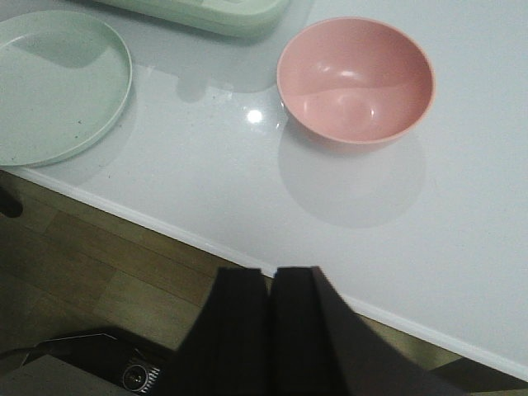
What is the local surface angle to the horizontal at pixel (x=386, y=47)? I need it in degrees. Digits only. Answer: 75
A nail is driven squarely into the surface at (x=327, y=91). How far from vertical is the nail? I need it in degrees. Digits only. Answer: 38
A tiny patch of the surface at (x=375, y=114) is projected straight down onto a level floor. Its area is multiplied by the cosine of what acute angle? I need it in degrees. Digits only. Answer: 11
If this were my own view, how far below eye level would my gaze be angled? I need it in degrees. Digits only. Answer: 67
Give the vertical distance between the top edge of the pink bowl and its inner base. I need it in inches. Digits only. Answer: 2.0
